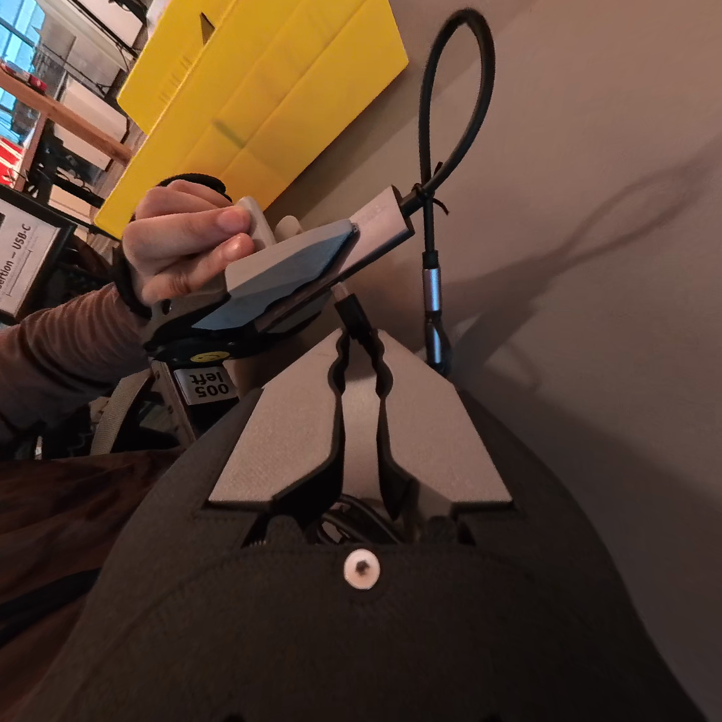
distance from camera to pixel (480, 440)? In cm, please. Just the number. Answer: 7.8
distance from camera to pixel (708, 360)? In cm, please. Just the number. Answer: 10.8
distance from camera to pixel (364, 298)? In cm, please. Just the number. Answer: 20.5
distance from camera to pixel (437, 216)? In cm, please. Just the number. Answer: 18.8
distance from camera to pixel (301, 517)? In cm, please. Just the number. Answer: 7.0
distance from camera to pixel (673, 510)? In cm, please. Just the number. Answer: 10.4
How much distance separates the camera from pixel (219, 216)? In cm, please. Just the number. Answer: 15.1
